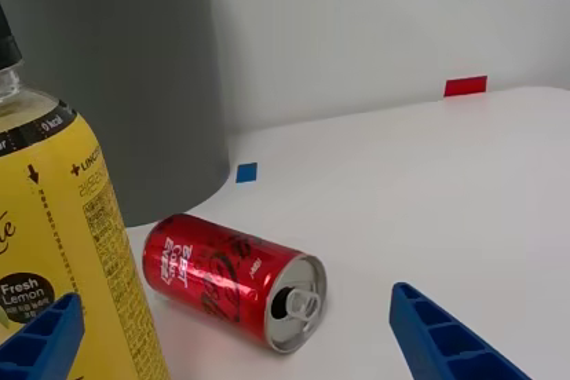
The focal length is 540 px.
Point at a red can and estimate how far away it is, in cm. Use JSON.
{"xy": [277, 298], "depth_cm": 27.7}
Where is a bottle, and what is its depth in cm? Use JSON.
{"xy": [13, 203], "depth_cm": 16.1}
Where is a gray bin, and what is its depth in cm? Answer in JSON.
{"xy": [130, 28], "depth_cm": 38.1}
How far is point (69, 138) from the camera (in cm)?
17.3
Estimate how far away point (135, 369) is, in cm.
20.3
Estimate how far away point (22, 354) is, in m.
0.127
